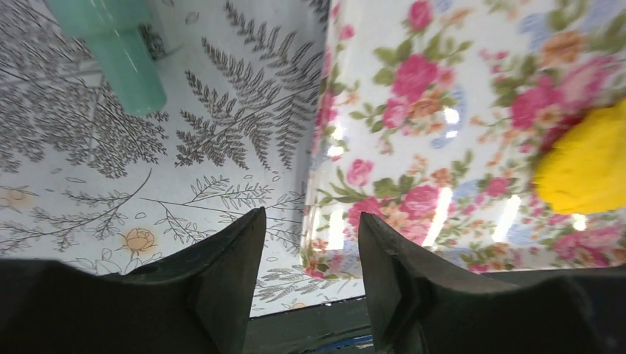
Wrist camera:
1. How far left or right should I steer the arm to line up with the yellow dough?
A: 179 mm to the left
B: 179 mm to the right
B
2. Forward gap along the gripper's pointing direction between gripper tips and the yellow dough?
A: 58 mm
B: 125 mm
A
